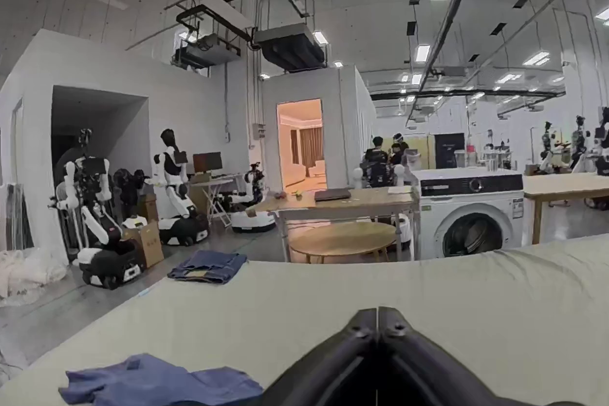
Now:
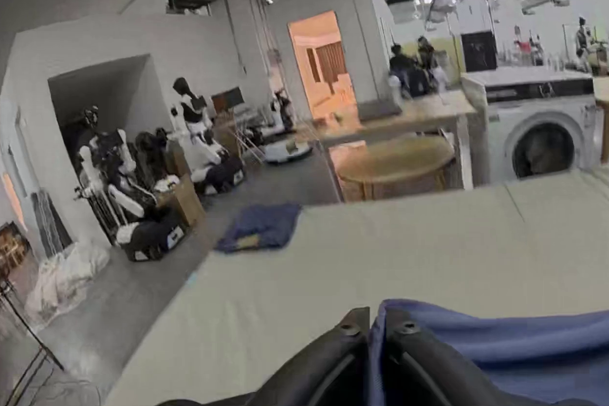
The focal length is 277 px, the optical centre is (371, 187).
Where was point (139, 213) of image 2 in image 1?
[104, 241]
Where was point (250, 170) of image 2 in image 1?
[215, 231]
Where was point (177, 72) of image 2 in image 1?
[168, 123]
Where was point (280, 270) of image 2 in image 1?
[217, 298]
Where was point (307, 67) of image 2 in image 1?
[288, 147]
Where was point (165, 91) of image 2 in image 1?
[153, 137]
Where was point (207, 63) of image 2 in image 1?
[196, 122]
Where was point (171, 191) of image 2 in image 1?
[137, 230]
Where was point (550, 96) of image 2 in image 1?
[480, 190]
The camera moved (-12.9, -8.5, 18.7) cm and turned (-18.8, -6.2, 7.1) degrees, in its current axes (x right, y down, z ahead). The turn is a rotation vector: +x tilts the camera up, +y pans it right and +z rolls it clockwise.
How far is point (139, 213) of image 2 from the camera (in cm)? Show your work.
Same point in image 1: (104, 241)
Lens distortion: too large to triangulate
Depth ≈ 193.9 cm
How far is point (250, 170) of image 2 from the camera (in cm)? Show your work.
Same point in image 1: (215, 231)
Lens distortion: too large to triangulate
Depth ≈ 378.7 cm
